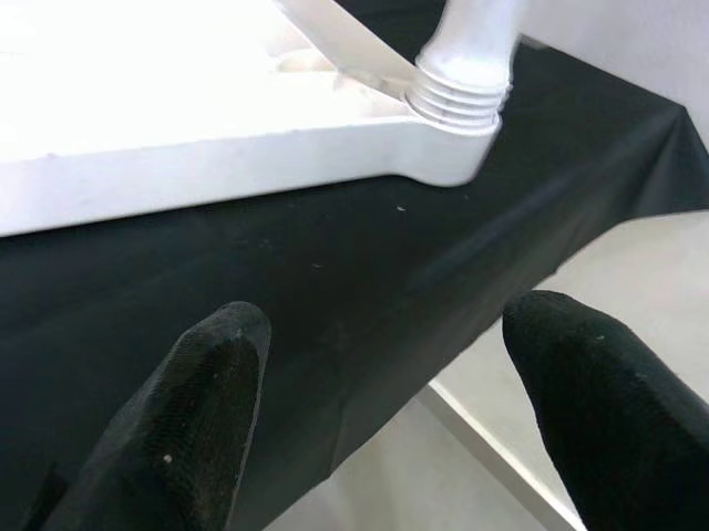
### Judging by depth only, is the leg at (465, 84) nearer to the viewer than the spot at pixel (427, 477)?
Yes.

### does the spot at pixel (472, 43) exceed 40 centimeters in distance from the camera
No.

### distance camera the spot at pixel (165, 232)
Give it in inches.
Roughly 9.6 inches.

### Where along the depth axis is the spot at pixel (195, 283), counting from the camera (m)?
Roughly 0.228 meters.

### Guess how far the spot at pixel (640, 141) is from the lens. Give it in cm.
Roughly 46.1 centimeters.

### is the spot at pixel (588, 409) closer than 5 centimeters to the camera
No.

